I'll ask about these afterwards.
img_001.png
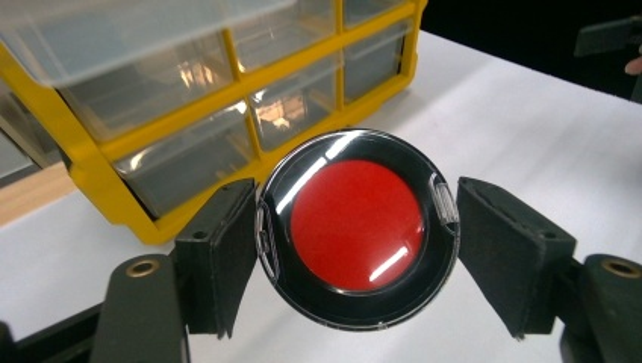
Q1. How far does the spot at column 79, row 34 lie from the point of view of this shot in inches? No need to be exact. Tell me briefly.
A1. 5 inches, roughly.

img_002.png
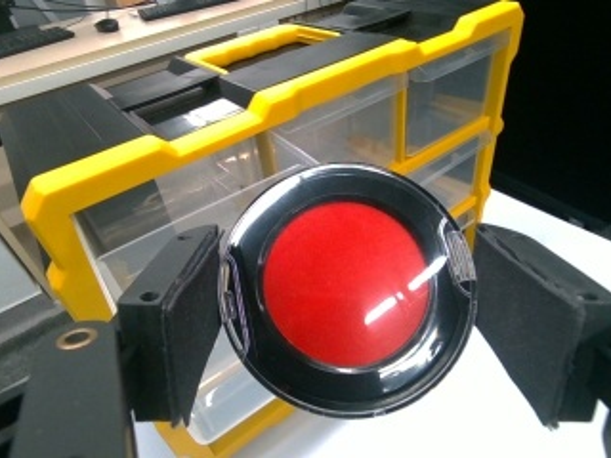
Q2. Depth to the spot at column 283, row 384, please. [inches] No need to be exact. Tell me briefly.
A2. About 3 inches from the camera.

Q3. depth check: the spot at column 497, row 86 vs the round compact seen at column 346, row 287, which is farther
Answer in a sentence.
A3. That's the spot at column 497, row 86.

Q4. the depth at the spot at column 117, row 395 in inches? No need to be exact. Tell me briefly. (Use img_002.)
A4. Somewhere near 2 inches.

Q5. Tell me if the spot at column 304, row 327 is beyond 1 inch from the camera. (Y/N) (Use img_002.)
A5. Y

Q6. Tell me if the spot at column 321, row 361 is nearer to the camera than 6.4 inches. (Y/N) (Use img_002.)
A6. Y

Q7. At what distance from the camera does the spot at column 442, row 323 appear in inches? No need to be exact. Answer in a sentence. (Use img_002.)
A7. The camera is 3 inches from the spot at column 442, row 323.

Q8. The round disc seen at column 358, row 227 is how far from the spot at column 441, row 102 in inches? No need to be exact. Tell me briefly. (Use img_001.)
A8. Roughly 16 inches in a straight line.

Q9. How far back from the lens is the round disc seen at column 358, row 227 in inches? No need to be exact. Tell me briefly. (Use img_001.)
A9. 3 inches or so.

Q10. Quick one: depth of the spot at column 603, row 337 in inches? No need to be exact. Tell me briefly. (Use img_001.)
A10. Estimated at 2 inches.

